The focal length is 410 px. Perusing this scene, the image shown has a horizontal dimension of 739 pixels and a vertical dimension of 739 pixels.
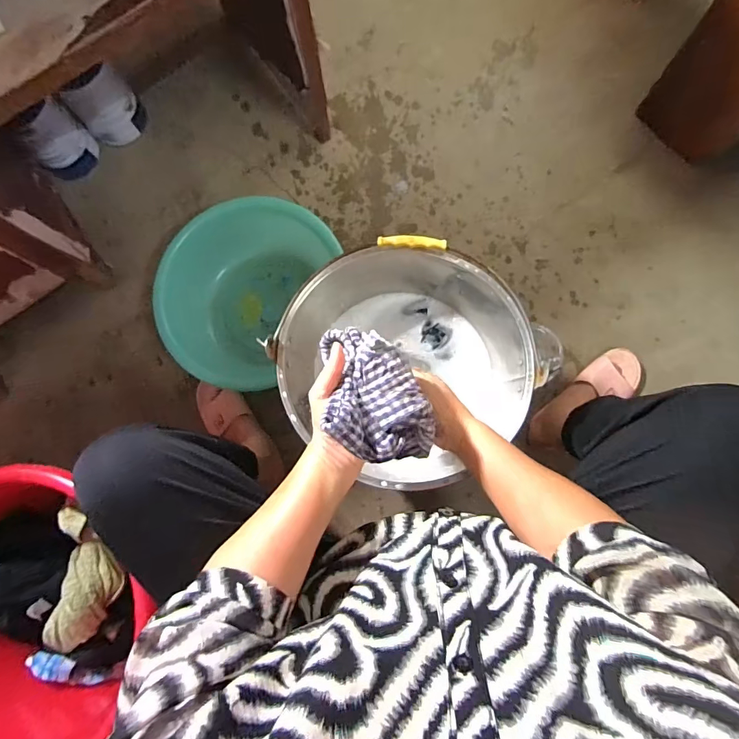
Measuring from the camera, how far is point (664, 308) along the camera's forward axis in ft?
2.636

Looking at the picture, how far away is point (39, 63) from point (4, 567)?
2.238 feet

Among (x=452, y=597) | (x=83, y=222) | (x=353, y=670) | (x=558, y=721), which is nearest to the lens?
(x=558, y=721)

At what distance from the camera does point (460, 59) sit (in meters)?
0.904

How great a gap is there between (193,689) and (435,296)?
577 millimetres

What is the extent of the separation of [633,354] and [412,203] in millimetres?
525

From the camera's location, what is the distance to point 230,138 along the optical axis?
2.989 ft

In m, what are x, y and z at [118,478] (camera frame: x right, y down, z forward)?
(-0.232, 0.101, 0.372)

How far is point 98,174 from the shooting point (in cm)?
92.8

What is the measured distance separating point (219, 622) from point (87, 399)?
75.8 centimetres

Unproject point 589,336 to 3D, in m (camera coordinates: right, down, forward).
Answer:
(0.433, -0.064, 0.812)

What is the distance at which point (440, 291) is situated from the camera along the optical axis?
0.689 m

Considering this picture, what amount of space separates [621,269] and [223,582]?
877 mm

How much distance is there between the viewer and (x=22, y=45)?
19.52 inches

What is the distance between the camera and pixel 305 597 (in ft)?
1.330

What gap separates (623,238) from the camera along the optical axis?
0.823 metres

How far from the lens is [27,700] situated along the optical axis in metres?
0.565

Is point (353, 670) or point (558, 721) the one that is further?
point (353, 670)

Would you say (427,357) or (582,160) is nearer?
(427,357)

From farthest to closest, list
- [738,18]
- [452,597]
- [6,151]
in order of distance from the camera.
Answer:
[6,151]
[738,18]
[452,597]

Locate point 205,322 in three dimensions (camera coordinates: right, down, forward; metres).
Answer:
(-0.326, -0.092, 0.804)

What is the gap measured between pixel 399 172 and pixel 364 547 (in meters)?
0.762

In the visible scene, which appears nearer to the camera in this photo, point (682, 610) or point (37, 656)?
point (682, 610)
